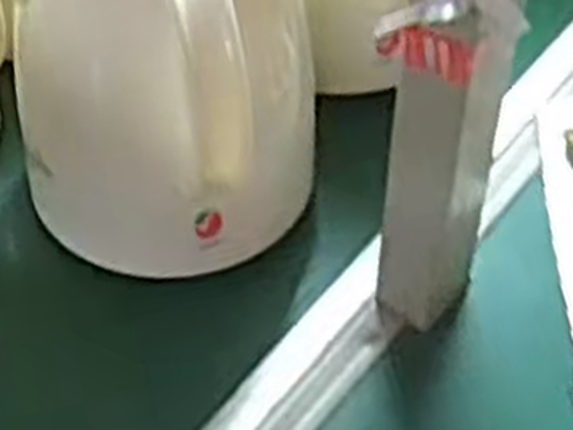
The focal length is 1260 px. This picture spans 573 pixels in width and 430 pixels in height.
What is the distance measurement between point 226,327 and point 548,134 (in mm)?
202

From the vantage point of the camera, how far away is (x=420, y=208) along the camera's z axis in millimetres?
540

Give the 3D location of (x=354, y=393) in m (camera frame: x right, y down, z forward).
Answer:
(0.030, 0.081, 0.581)

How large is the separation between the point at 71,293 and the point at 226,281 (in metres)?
0.079

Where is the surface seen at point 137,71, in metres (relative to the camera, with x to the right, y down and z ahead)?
(-0.066, -0.064, 0.554)

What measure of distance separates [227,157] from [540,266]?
19.5 cm

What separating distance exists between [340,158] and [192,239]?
0.110 metres

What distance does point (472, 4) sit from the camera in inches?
17.64

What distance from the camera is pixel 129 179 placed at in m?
0.585

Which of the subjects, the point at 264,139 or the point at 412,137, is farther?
the point at 264,139

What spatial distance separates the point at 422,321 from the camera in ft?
1.971

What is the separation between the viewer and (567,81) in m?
0.711

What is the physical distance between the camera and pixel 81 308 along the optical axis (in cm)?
63.6

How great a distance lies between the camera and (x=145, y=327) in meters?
0.638

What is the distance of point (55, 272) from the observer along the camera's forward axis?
0.637m

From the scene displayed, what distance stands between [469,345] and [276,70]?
0.160m

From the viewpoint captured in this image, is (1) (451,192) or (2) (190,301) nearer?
(1) (451,192)

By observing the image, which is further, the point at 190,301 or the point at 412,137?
the point at 190,301

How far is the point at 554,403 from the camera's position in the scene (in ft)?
1.911

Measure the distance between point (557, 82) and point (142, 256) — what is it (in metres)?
0.259

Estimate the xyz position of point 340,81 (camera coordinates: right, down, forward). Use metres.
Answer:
(0.028, -0.071, 0.668)
